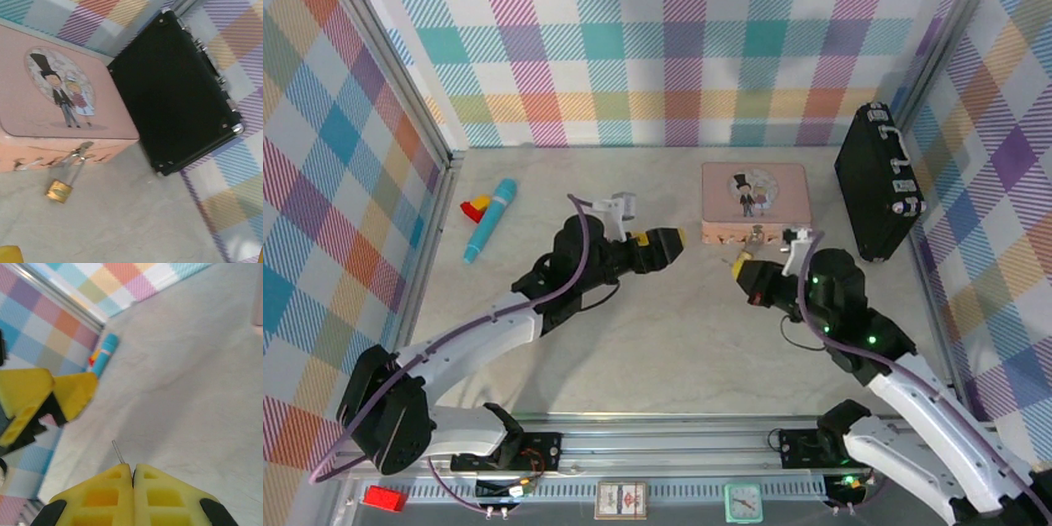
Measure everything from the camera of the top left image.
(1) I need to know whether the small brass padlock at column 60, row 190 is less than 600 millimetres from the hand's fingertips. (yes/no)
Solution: yes
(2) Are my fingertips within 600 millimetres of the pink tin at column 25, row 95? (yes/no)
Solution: yes
